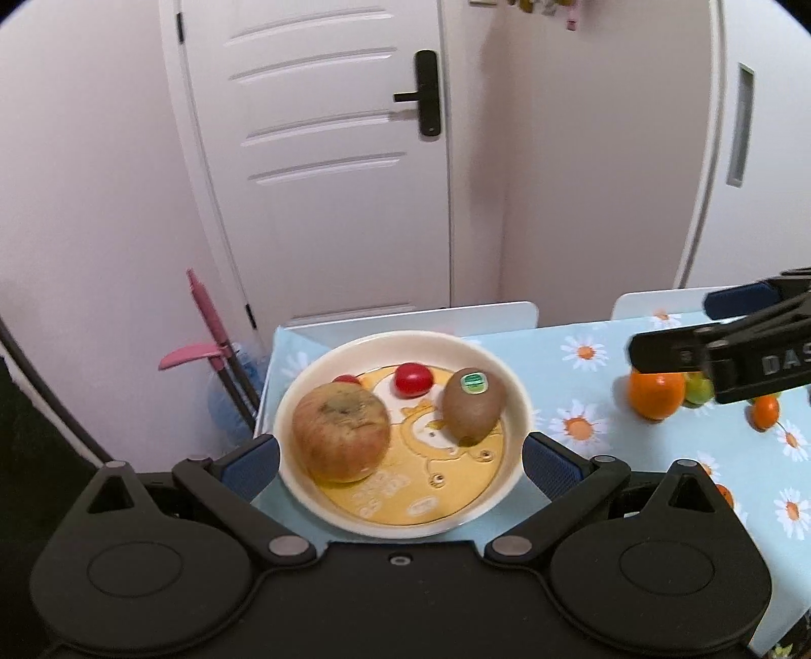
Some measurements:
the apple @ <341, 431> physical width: 0.068 meters
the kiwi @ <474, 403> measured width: 0.050 meters
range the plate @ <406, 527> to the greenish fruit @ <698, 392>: 0.299 meters
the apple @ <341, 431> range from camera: 0.236 meters
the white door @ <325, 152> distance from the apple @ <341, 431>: 1.037 meters
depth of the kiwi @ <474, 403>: 0.280 meters
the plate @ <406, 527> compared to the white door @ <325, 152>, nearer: the plate
